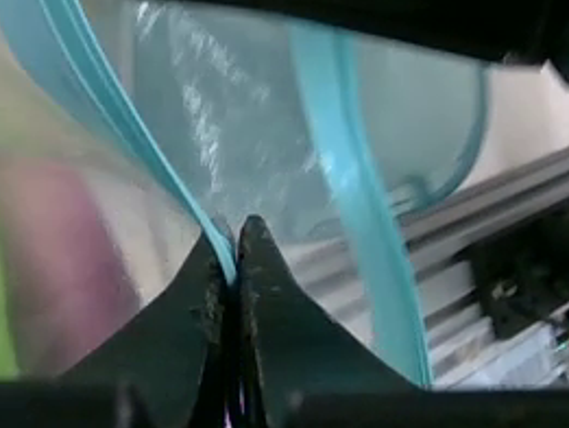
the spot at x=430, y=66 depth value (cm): 49.5
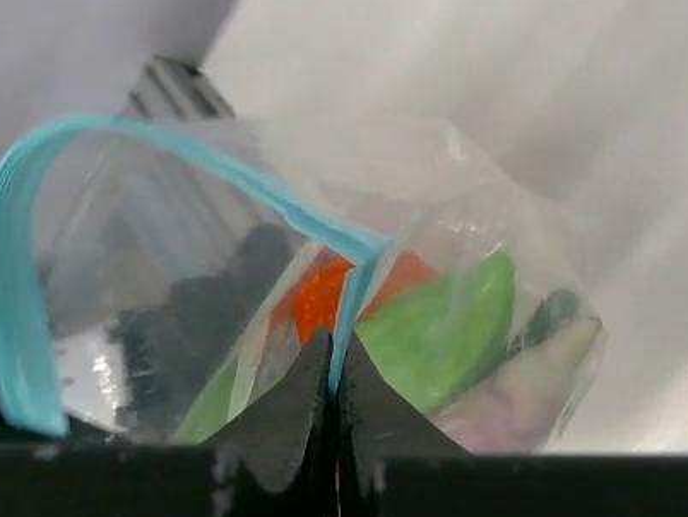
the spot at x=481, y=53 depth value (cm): 39.8
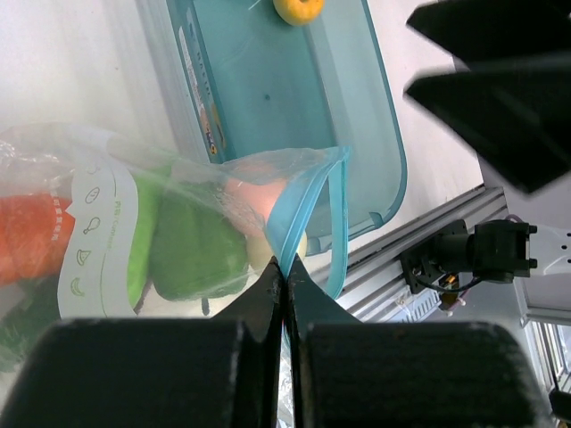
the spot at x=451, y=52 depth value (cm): 24.6
